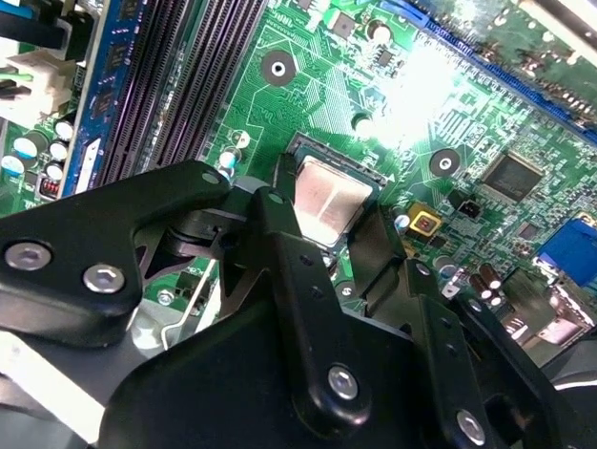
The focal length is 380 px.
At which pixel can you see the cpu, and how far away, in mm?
[325, 202], 152 mm

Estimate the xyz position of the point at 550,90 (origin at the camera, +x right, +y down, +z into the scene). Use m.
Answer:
(0.070, -0.037, 0.103)

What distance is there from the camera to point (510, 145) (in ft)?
0.485

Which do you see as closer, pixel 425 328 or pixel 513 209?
pixel 425 328

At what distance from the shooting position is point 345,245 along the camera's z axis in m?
0.169

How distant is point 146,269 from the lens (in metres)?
0.103

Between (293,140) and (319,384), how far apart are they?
0.102 metres

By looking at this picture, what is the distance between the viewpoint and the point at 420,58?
131 mm

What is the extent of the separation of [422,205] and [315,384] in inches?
4.46

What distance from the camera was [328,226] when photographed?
6.27 inches

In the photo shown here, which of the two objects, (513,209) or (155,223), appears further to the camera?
(513,209)

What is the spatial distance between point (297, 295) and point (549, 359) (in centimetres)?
11.9

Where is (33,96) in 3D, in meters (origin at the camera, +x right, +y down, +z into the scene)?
(-0.080, -0.038, 0.113)

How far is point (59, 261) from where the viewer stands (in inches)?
2.53

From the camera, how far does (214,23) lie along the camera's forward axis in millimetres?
121

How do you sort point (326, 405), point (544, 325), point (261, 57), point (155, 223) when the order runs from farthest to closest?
point (544, 325) → point (261, 57) → point (155, 223) → point (326, 405)

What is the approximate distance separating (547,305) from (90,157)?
0.613ft

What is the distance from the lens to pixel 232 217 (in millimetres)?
110
